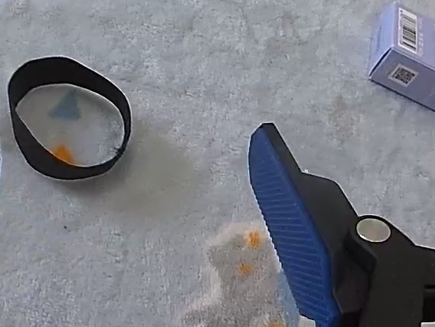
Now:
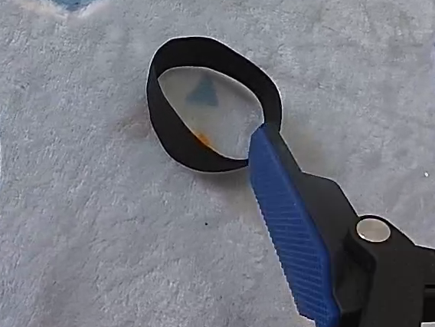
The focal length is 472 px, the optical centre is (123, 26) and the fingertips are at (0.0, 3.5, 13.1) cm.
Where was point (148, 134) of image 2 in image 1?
[12, 148]
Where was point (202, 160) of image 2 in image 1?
[59, 169]
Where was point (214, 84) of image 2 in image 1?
[78, 99]
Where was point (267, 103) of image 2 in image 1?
[124, 114]
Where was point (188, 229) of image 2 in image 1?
[49, 232]
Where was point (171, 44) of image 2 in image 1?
[26, 66]
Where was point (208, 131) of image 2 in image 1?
[68, 143]
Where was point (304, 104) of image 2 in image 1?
[168, 112]
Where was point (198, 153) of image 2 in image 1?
[53, 164]
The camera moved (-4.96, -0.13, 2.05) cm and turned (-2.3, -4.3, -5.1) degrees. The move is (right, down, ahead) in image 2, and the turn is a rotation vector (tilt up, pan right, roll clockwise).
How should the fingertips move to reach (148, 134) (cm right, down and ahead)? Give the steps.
Match in image 1: (12, 148)
Lens distortion: small
Without the rotation = (12, 148) rotated by (2.3, 4.3, 5.1) degrees = (40, 118)
Parallax in x = 40 - 148 = -108 px
Pixels from centre = 40 - 123 = -83 px
Depth = (focal length × move right - pixels from centre × move ahead) / parallax = (472 × (-4.96) - (-83) × 2.05) / (-108) = (-2341.12 - (-170.15)) / (-108) = -2170.97 / (-108) = 20.1 cm
Right of the camera = (x - centre x) × depth / focal length = (148 - 123) × 20.1 / 472 = 1.1 cm
Down from the camera = (y - centre y) × depth / focal length = (134 - 26) × 20.1 / 472 = 4.6 cm
Offset = (right, down, depth) - fingertips = (1.1, 4.6, 20.1) - (0.0, 3.5, 13.1) = (1.1, 1.1, 7.0) cm
Would closing now pinch that exact spot? no
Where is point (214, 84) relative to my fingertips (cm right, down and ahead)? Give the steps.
Match in image 1: (78, 99)
Lens distortion: small
Without the rotation = (78, 99) rotated by (2.3, 4.3, 5.1) degrees = (108, 77)
Parallax in x = 108 - 214 = -106 px
Pixels from centre = 108 - 123 = -15 px
Depth = (focal length × move right - pixels from centre × move ahead) / parallax = (472 × (-4.96) - (-15) × 2.05) / (-106) = (-2341.12 - (-30.75)) / (-106) = -2310.37 / (-106) = 21.8 cm
Right of the camera = (x - centre x) × depth / focal length = (214 - 123) × 21.8 / 472 = 4.2 cm
Down from the camera = (y - centre y) × depth / focal length = (84 - 26) × 21.8 / 472 = 2.7 cm
Offset = (right, down, depth) - fingertips = (4.2, 2.7, 21.8) - (0.0, 3.5, 13.1) = (4.2, -0.8, 8.7) cm
Would closing now pinch that exact spot? no
